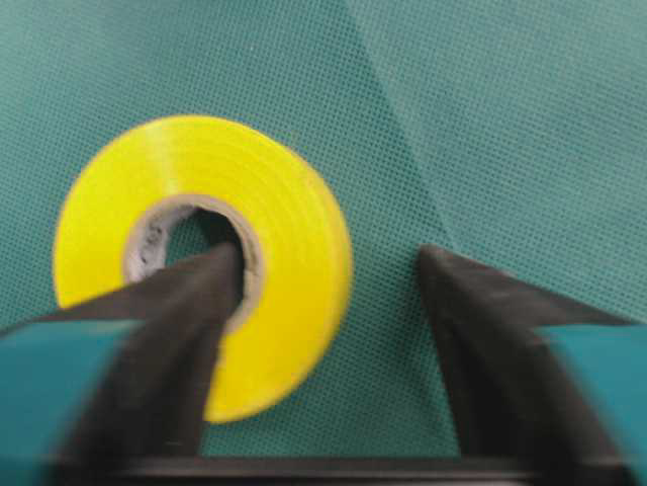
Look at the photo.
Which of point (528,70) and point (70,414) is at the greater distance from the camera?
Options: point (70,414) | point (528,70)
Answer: point (528,70)
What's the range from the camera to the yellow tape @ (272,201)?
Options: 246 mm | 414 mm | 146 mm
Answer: 146 mm
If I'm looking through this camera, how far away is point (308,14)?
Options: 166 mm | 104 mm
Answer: 166 mm
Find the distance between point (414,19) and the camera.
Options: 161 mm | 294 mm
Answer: 161 mm
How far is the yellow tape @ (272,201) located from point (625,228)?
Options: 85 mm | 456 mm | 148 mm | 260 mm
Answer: 85 mm
